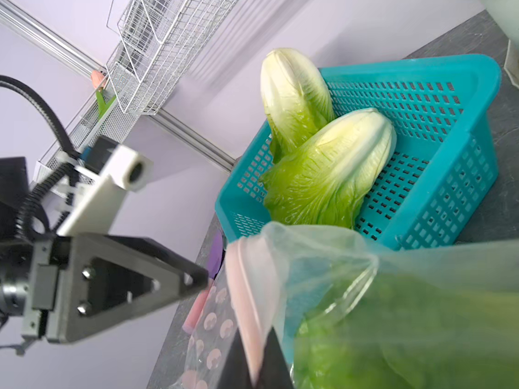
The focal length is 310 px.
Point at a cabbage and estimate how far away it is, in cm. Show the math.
Position in the image: (318, 182)
Edges: (308, 139), (359, 209)
Size in pixels = sqrt((359 - 308)**2 + (209 - 139)**2) = 87 px
Real size ~ 9.8 cm
Depth = focal length * real size / size in pixels = 310 * 9.8 / 87 = 34.9 cm
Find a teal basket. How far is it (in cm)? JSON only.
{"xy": [435, 96], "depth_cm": 29.0}
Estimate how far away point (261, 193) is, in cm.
54.9
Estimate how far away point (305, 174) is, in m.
0.37
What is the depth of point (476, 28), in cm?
40.0
